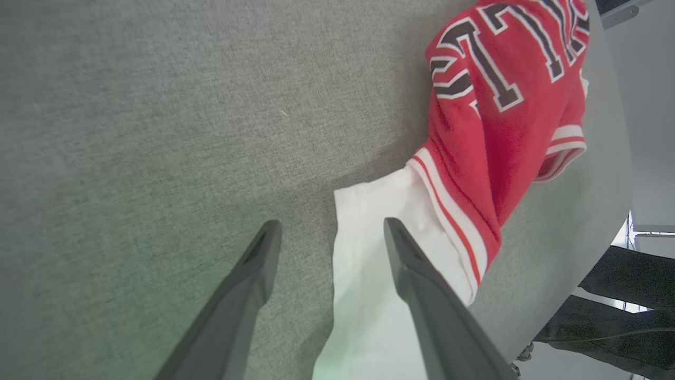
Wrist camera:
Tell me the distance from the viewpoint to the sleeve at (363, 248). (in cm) 16
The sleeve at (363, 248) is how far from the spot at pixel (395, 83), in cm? 12
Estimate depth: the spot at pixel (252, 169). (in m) 0.14
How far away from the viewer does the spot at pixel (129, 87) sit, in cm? 12
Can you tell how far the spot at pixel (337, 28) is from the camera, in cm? 17
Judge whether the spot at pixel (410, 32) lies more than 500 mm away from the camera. no
